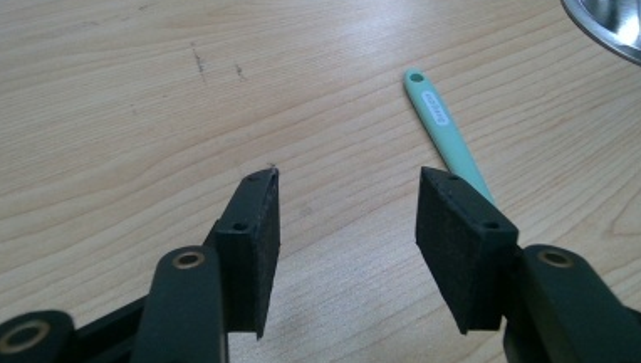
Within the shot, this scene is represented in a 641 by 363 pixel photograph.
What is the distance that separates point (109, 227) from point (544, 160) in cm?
21.0

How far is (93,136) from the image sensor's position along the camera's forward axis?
0.629 feet

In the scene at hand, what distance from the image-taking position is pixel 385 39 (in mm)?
231

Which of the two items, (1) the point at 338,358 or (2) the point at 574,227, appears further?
(2) the point at 574,227

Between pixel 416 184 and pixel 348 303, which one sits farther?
pixel 416 184

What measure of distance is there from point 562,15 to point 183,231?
0.892 feet

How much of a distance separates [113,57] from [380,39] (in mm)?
169

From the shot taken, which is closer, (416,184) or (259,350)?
(259,350)

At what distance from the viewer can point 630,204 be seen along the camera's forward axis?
16.9 cm

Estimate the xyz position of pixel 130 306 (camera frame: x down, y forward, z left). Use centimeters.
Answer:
(2.3, 6.5, 3.5)

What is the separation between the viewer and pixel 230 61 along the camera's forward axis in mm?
222

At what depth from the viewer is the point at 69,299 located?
14.7 cm

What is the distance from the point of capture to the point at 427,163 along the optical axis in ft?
0.59

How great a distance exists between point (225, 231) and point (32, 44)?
0.26 meters

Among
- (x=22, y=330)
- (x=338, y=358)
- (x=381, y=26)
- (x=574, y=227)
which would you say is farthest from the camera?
(x=381, y=26)

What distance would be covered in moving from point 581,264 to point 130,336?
0.265 ft

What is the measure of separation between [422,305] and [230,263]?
0.10m

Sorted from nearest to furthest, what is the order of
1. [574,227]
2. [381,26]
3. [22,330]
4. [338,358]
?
[22,330]
[338,358]
[574,227]
[381,26]

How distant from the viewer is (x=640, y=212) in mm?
167

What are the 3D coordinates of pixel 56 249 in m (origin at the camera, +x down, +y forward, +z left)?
(0.030, 0.159, 0.118)

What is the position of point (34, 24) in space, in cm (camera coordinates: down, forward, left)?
(-10.9, 24.4, 19.8)

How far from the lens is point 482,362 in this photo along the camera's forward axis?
0.14 meters

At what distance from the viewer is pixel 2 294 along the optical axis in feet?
0.49
